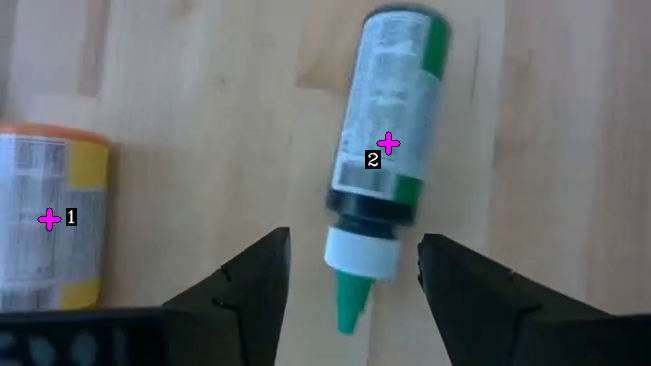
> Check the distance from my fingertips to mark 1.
11.6 cm
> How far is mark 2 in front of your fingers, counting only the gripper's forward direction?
2.5 cm
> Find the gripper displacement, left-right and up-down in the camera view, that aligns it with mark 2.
right: 1.2 cm / up: 2.9 cm
